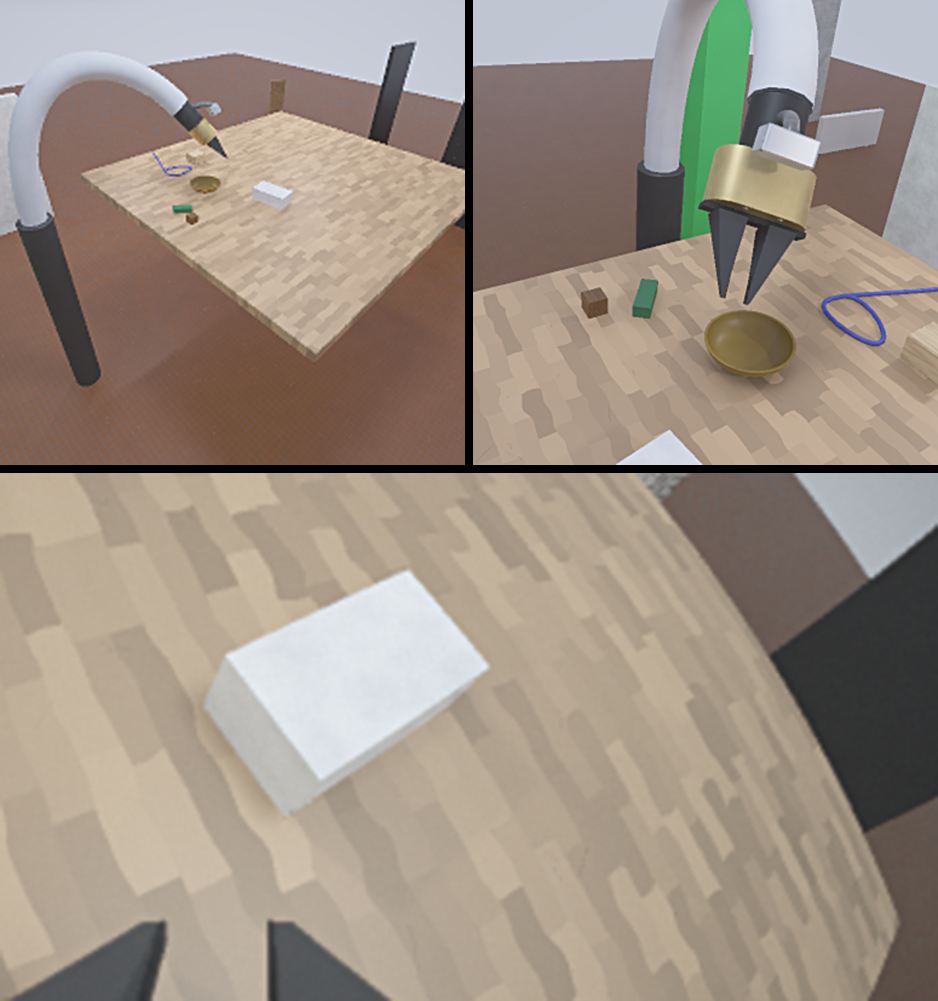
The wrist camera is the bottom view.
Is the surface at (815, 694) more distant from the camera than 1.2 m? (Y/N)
Y
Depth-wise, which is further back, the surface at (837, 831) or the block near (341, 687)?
The surface at (837, 831) is deeper.
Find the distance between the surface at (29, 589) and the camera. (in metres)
Estimated at 0.236 m.
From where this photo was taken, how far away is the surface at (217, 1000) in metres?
The depth is 0.212 m.
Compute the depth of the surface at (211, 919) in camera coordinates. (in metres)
I'd estimate 0.223 m.
